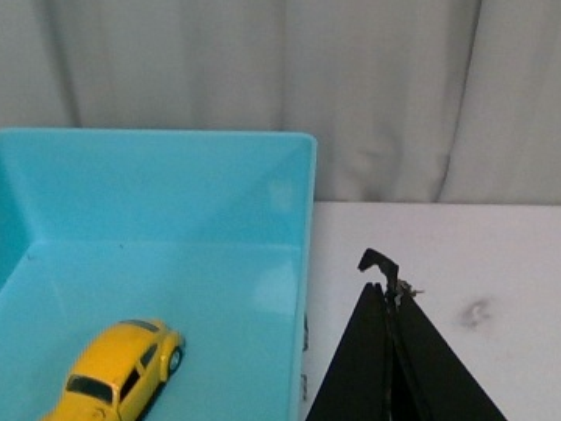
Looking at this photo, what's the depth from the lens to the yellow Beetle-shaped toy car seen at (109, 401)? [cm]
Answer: 35.2
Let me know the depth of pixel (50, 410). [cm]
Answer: 39.1
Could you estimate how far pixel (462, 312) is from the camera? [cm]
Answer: 44.9
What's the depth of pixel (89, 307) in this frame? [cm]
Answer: 46.2
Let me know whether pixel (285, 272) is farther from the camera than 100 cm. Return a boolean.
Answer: False
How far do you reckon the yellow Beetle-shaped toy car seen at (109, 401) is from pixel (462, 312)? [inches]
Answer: 9.7
